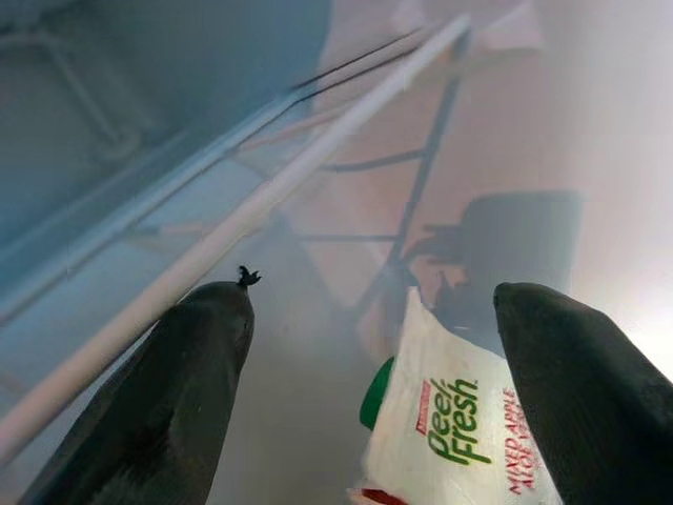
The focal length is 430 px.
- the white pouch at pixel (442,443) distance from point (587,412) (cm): 8.2
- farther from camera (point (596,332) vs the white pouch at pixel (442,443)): white pouch at pixel (442,443)
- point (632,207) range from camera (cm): 17.7
